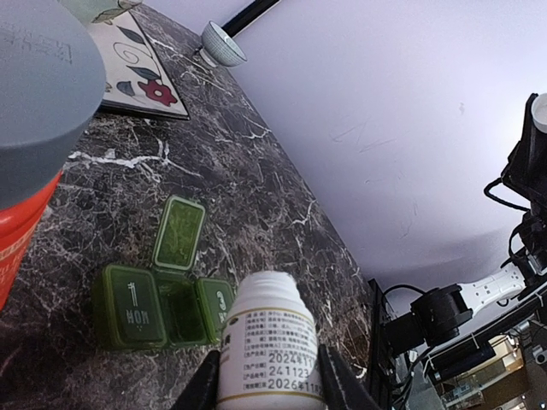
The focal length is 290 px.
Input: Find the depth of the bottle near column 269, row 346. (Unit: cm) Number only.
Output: 7.9
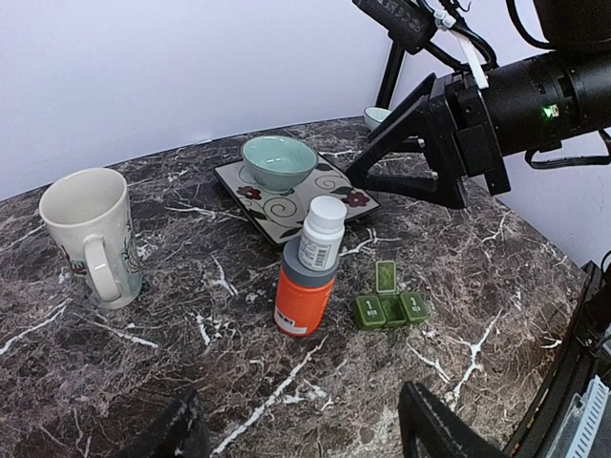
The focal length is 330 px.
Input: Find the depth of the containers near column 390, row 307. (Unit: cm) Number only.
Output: 37.2
